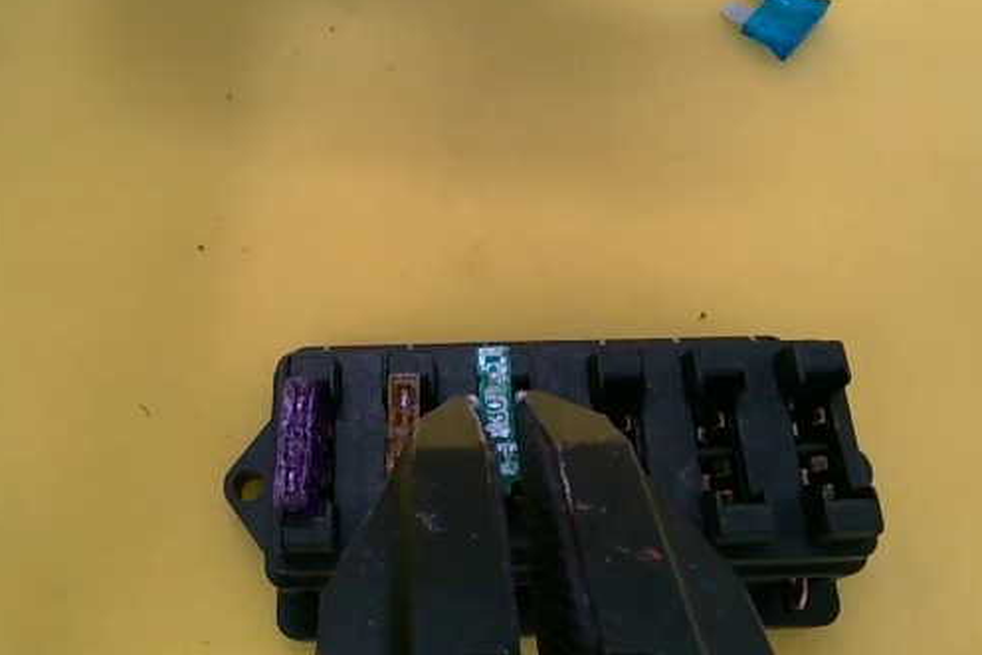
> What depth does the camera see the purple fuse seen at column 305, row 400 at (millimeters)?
123 millimeters
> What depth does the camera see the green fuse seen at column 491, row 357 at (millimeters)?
128 millimeters
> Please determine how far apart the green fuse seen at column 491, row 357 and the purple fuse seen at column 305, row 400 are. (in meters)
0.031 meters
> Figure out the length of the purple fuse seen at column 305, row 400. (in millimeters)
21 millimeters
